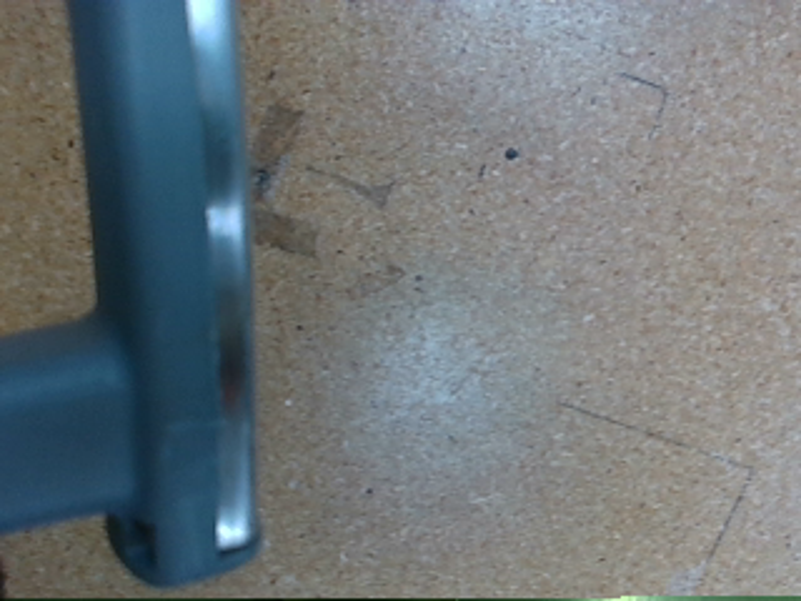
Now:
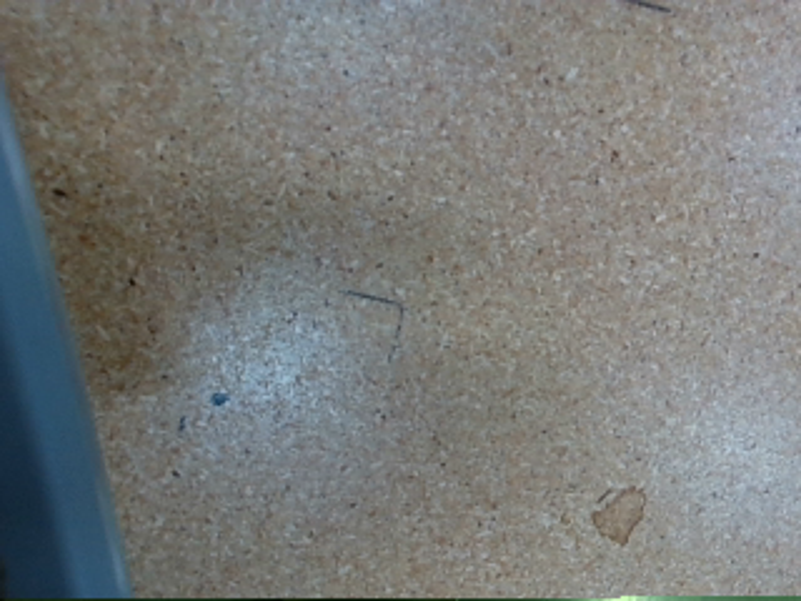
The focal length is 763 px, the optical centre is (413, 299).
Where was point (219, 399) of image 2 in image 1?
[511, 154]
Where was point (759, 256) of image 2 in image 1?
out of view
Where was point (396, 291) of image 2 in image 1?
[663, 77]
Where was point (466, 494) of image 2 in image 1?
[699, 268]
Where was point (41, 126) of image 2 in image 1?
out of view
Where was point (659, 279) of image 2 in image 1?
out of view
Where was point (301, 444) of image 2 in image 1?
[568, 202]
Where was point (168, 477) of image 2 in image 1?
[466, 213]
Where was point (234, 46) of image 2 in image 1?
out of view
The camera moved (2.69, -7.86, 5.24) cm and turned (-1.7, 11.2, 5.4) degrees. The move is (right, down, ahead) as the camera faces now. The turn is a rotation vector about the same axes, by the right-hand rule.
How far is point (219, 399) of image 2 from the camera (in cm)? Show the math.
Same point in image 1: (511, 154)
Lens distortion: small
Without the rotation = (511, 154) rotated by (1.7, -11.2, -5.4) degrees = (346, 129)
Parallax in y = 129 − 399 = -270 px
Pixels from centre = 129 − 299 = -170 px
Depth = (focal length × move down − pixels from centre × move ahead) ÷ parallax = (763 × (-7.86) − (-170) × 5.24) ÷ (-270) = (-5997.18 − (-890.8)) ÷ (-270) = -5106.38 ÷ (-270) = 18.9 cm
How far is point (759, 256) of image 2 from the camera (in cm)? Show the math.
Same point in image 1: out of view, so can't triangulate
Depth ≈ 21.6 cm
